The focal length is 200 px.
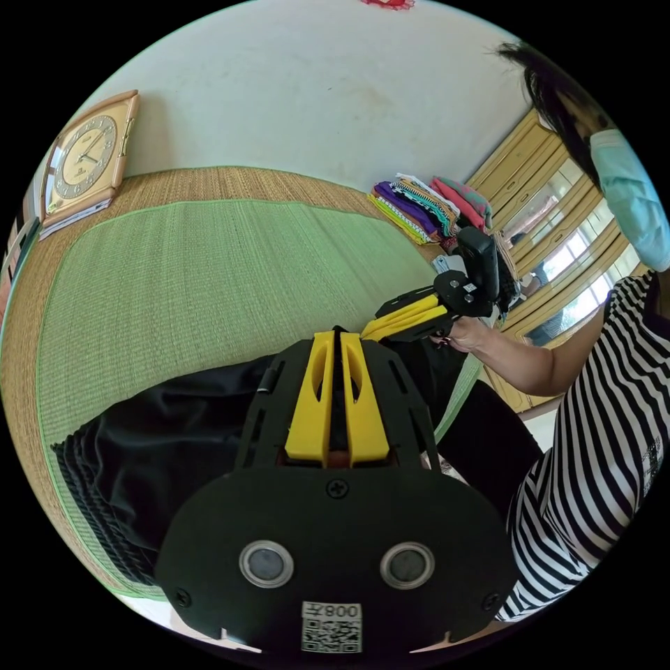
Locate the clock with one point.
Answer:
(84, 160)

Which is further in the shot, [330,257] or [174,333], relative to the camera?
[330,257]

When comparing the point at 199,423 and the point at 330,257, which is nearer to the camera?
the point at 199,423

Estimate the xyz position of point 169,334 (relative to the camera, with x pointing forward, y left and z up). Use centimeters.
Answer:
(25.2, 27.5, 1.2)

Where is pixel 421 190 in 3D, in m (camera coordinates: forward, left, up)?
(0.822, -0.453, 0.817)

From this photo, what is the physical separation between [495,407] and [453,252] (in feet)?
3.528

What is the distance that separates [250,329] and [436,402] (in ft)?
1.342

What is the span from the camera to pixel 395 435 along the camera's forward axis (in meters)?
0.066

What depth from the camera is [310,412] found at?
0.246 ft

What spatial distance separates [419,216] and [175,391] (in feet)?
3.910

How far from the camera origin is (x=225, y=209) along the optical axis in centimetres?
42.7

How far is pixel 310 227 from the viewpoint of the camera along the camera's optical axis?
0.547 m

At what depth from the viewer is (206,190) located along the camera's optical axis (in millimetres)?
436

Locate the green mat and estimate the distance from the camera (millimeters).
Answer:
[209, 279], 328 millimeters

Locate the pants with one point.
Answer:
(174, 447)

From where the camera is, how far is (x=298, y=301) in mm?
402

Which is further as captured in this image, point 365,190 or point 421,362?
point 365,190

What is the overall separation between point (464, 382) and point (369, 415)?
57.1 centimetres

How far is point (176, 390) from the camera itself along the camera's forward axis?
20.0cm

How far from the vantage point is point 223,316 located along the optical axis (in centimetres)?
31.1
